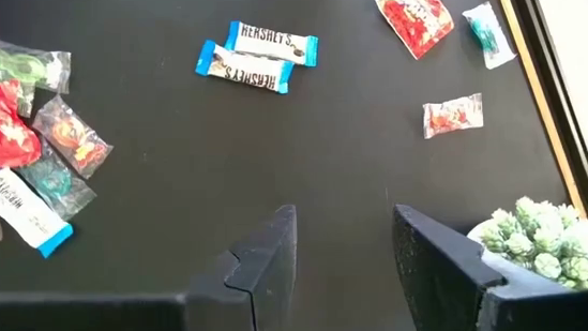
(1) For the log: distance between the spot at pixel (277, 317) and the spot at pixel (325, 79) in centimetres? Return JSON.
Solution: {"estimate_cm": 32.2}
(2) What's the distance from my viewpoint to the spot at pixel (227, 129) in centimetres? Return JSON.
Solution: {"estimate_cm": 35.7}
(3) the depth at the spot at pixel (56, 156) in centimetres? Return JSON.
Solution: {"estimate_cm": 33.1}
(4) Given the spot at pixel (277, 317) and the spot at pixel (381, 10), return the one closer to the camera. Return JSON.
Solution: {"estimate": "spot at pixel (277, 317)"}
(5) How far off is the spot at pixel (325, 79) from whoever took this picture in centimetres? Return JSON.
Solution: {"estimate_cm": 37.3}
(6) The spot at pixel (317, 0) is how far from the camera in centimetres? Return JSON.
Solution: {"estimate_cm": 37.3}
